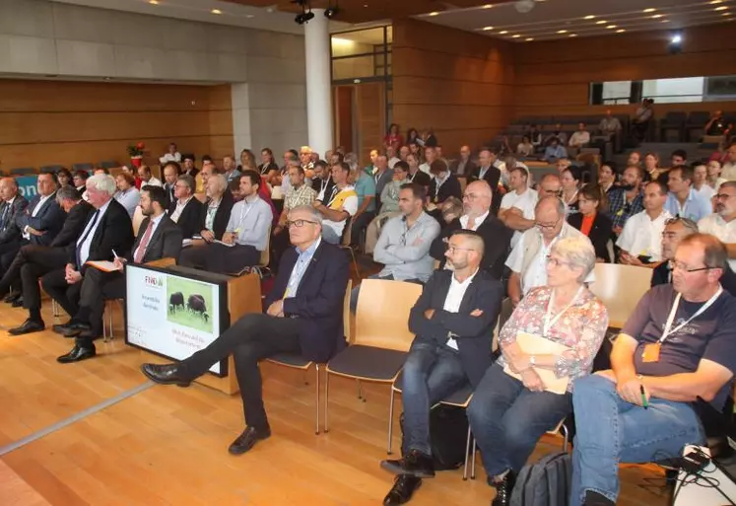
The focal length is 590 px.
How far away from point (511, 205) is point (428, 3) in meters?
6.67

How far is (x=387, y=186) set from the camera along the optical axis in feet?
23.3

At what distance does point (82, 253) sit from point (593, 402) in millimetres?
4089

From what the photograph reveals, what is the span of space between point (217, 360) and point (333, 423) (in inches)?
30.7

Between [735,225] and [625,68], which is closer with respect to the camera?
[735,225]

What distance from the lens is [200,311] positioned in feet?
12.2

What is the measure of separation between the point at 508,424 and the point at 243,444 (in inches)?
57.2

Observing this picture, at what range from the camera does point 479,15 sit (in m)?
12.7

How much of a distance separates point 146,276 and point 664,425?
10.5 feet

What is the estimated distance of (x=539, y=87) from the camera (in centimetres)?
1752

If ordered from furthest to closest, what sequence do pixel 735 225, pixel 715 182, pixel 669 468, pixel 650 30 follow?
pixel 650 30 → pixel 715 182 → pixel 735 225 → pixel 669 468

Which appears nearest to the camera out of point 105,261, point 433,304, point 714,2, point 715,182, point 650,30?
point 433,304

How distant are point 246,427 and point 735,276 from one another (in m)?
2.68

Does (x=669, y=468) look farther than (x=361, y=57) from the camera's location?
No

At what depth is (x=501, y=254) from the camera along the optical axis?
4.14 meters

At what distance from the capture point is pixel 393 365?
10.3 feet

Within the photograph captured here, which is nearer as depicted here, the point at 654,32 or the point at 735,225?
the point at 735,225

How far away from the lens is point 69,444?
3.32 metres

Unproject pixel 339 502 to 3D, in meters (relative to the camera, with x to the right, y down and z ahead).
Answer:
(-0.13, 1.15, 2.73)

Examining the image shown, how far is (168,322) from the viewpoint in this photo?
394 cm

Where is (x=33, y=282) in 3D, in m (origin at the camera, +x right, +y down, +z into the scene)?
(-2.86, 0.25, 5.09)

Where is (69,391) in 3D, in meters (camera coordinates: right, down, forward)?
(-2.00, 0.92, 3.98)

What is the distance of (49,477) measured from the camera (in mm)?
3002
